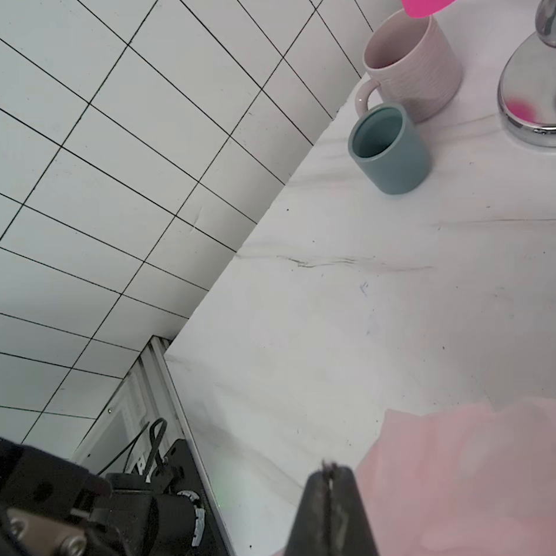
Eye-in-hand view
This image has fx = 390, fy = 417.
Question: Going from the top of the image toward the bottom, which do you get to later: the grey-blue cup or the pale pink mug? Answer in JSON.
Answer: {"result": "the grey-blue cup"}

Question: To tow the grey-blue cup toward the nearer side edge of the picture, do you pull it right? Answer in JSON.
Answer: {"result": "yes"}

